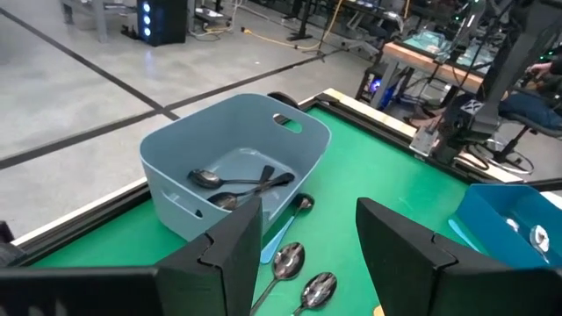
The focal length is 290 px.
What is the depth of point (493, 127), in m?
0.61
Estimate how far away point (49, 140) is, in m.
1.58
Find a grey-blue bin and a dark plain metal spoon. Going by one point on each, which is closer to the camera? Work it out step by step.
Grey-blue bin: pixel (229, 140), depth ~ 52.7 cm
Dark plain metal spoon: pixel (223, 198), depth ~ 43.0 cm
Comparison: 43.0 < 52.7
Answer: dark plain metal spoon
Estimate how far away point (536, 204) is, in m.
0.60
